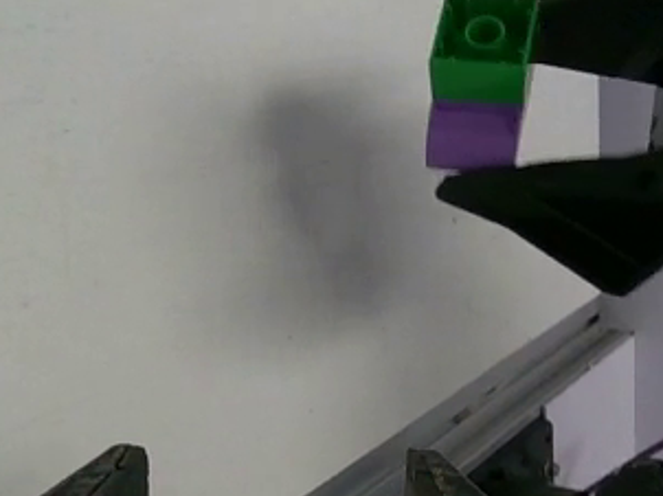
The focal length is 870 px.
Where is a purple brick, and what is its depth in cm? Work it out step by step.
Position in the image: (468, 132)
Opposite edges: (429, 135), (519, 139)
Size in the image = √((519 - 429)² + (139 - 135)²) = 90 px
Physical size ≈ 3.1 cm
Distance = focal length · physical size / size in the image = 870 · 3.1 / 90 = 30.0 cm
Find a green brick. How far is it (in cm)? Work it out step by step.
Position in the image: (479, 64)
Opposite edges: (436, 45), (530, 50)
Size in the image = √((530 - 436)² + (50 - 45)²) = 94 px
Physical size ≈ 3.1 cm
Distance = focal length · physical size / size in the image = 870 · 3.1 / 94 = 28.7 cm
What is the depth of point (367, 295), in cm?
44.9
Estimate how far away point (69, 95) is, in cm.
29.6
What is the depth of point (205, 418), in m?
0.367
